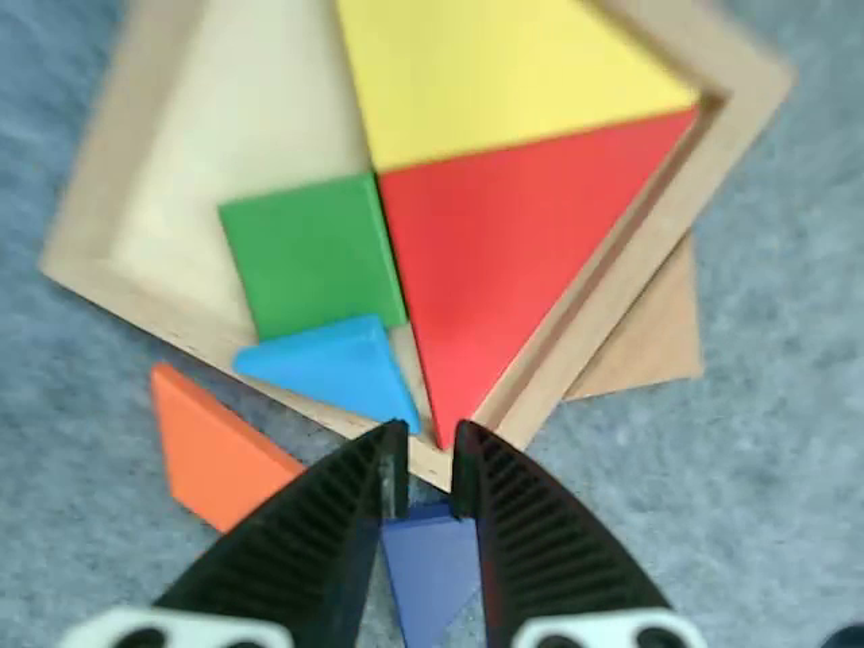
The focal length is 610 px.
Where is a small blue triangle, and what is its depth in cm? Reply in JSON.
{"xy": [336, 367], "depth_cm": 13.8}
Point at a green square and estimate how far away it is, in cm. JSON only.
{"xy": [311, 258], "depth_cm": 13.6}
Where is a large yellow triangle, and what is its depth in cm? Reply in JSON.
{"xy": [498, 68], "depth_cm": 12.3}
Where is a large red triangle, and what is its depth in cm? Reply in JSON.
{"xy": [513, 258], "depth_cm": 13.6}
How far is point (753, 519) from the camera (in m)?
0.17
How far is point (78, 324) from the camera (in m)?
0.15
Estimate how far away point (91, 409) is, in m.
0.16
